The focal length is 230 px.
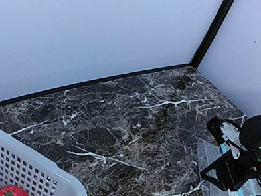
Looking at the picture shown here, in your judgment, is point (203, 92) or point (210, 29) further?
point (210, 29)

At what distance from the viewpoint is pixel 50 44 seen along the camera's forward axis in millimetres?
485

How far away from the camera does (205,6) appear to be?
0.759 metres

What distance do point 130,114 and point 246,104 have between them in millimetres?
537

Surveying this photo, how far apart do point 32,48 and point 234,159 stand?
0.474 m

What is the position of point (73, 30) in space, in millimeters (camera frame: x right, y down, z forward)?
(-130, -158, 502)

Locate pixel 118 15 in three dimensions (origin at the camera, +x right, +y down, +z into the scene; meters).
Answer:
(-0.029, -0.210, 0.557)

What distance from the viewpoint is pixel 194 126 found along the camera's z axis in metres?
0.619

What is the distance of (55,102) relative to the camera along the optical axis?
1.700ft

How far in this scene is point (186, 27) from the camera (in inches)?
30.58

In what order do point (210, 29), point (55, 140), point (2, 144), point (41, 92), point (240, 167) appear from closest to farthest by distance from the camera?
point (2, 144)
point (240, 167)
point (55, 140)
point (41, 92)
point (210, 29)

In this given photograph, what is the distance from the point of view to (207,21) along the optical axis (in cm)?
83.7

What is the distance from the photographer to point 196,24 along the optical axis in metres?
0.804

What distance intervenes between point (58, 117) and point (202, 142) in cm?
37.2

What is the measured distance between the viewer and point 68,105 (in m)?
0.525

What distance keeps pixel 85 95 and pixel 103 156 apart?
7.17 inches

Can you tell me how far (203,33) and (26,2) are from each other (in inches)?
27.86

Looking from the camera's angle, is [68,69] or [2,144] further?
[68,69]

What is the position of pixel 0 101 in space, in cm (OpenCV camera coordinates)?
(-31.0, 0.2, 48.3)

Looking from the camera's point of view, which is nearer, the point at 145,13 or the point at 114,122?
the point at 114,122

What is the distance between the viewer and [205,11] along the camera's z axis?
780 mm

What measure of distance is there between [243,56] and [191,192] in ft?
1.986

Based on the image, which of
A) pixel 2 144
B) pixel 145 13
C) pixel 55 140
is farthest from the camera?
pixel 145 13
